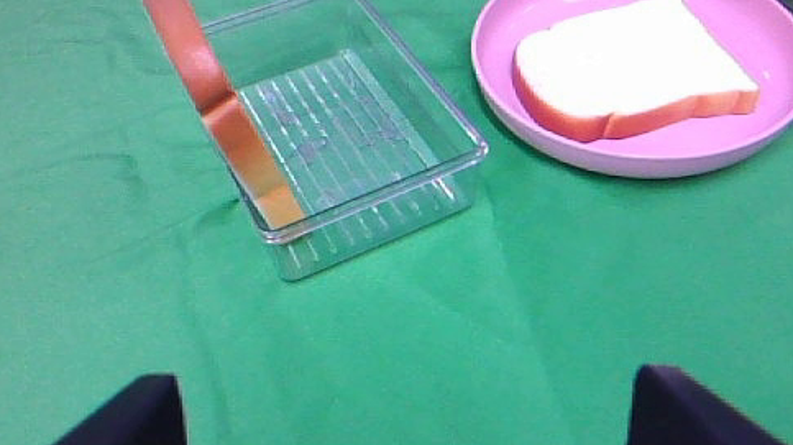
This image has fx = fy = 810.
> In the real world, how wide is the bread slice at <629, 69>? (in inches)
5.2
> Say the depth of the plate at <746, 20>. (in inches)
21.6
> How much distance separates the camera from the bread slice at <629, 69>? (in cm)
50.9
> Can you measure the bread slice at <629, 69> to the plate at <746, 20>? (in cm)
10.4
